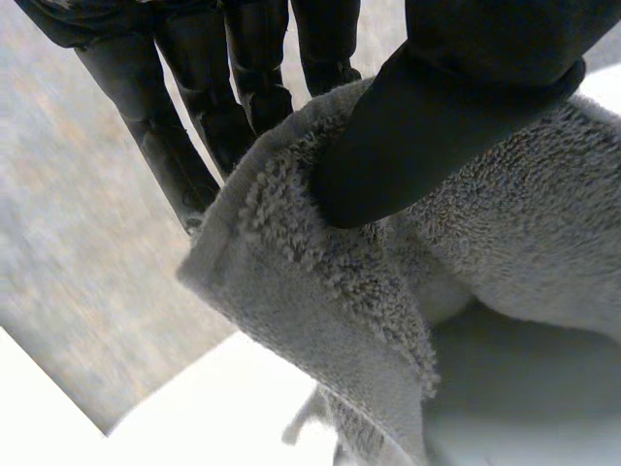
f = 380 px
**Estimate how far from the lens pixel (24, 103) is.
1. 31.4 cm
2. 58.6 cm
3. 9.0 cm
4. 16.8 cm**
2

**I'd like to know which is nearer the camera: pixel (151, 322) or pixel (259, 378).
1. pixel (151, 322)
2. pixel (259, 378)**
2

**How far into the scene is pixel (50, 348), counting from the camera?
1. 15.8 cm
2. 25.0 cm
3. 62.7 cm
4. 39.6 cm**
3

**Measure the straight-line distance from pixel (155, 291) to pixel (24, 103).
1. 77.3 cm
2. 35.8 cm**
2

**How far off is pixel (155, 291) from whoever took this picture?
1. 43.8 cm
2. 100.3 cm
3. 66.3 cm**
3

**Estimate the real-world distance between pixel (107, 155) and pixel (151, 322).
1. 16.9 cm
2. 29.3 cm**
2

